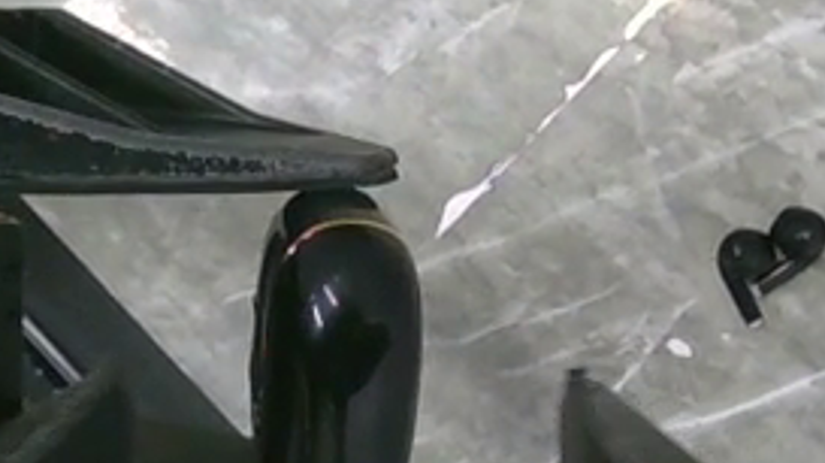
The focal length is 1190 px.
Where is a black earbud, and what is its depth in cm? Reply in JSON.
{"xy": [760, 261], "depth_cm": 38.1}
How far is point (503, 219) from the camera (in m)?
0.41
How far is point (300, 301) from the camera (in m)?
0.17
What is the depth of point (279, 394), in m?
0.18
